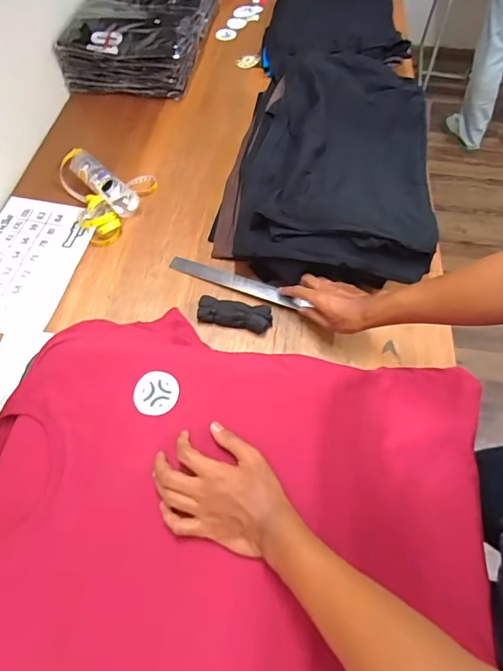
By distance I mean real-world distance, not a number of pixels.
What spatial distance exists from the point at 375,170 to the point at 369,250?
19.0cm

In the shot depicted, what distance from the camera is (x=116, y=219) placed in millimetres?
823

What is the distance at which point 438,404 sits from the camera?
0.691 m

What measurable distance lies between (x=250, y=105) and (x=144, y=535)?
978 mm

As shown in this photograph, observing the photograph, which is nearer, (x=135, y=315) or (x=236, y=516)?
(x=236, y=516)

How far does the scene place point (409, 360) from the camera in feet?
2.439

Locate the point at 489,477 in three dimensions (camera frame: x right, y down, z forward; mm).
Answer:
(376, 214, 725)

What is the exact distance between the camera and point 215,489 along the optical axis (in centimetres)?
51.4

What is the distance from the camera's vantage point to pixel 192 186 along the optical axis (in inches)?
35.57

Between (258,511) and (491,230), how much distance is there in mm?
1842

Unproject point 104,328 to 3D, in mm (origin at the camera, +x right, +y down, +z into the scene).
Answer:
(-229, -18, 686)

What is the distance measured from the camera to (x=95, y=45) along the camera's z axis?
921 mm

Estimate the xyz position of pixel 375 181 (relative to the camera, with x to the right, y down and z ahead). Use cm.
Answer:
(22.4, -28.0, 73.8)

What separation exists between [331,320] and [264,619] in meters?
0.373

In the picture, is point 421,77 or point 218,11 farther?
point 421,77

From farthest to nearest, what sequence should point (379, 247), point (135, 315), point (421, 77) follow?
point (421, 77), point (135, 315), point (379, 247)

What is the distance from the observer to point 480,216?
187.8 centimetres

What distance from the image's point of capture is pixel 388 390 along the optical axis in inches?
27.04

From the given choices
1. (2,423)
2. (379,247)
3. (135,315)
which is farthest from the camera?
(135,315)

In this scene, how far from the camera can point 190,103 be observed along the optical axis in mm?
1009

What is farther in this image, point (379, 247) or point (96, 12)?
point (96, 12)

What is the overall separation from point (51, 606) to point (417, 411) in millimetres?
525

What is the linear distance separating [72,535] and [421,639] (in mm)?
383
